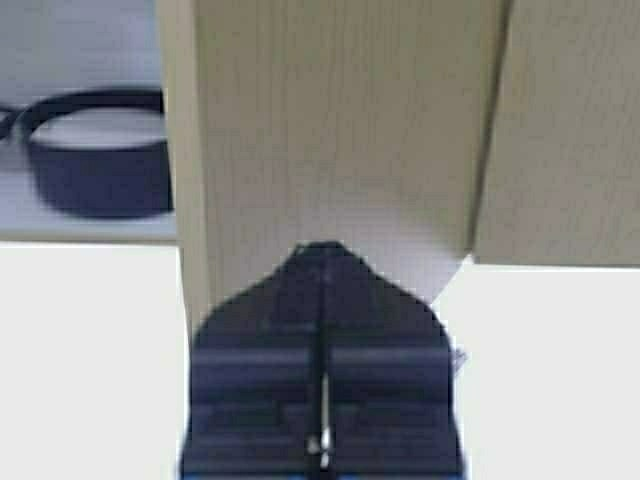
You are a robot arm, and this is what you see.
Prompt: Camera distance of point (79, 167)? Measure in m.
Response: Around 0.676 m.

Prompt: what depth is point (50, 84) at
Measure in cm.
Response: I'd estimate 89.6 cm.

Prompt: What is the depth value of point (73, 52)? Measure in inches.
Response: That's 34.8 in.

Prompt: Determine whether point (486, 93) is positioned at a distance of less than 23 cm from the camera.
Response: No

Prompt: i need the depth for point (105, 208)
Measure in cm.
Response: Maybe 69.5 cm.

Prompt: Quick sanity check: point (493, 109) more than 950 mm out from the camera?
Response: No

